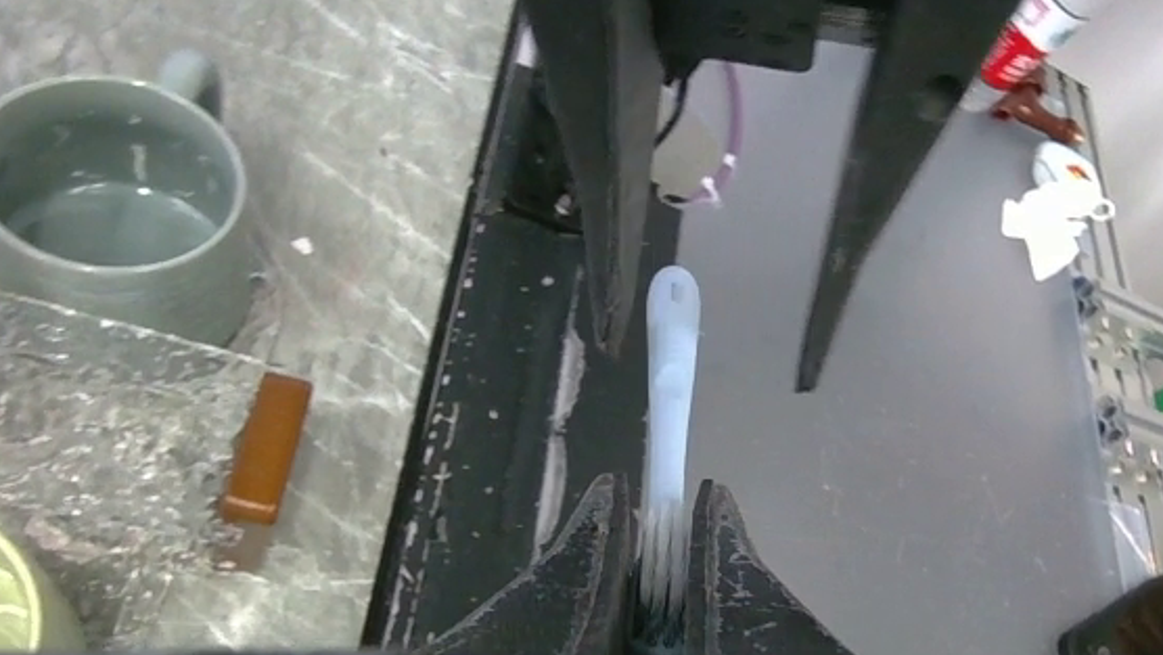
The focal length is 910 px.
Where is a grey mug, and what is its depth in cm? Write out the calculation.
Pixel: (101, 157)
Endpoints: (86, 78), (124, 320)
Size in pixels = sqrt((124 - 86)^2 + (320 - 78)^2) = 245 px
Real size: about 9.9 cm
Distance from the camera = focal length * real size / size in pixels = 910 * 9.9 / 245 = 36.8 cm
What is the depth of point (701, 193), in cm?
60.8
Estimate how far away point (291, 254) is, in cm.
45.4
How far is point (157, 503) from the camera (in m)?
0.379
